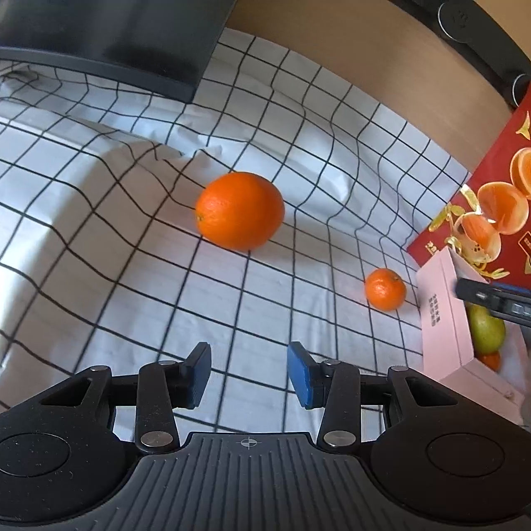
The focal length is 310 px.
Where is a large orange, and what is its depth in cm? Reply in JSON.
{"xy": [241, 208], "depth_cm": 24.0}
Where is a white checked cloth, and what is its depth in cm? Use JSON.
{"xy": [61, 253], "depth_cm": 18.6}
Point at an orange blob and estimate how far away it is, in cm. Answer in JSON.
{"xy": [503, 205], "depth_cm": 31.4}
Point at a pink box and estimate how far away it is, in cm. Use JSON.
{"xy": [448, 354], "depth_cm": 26.3}
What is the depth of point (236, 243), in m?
0.258
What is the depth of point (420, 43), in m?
0.274
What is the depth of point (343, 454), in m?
0.057
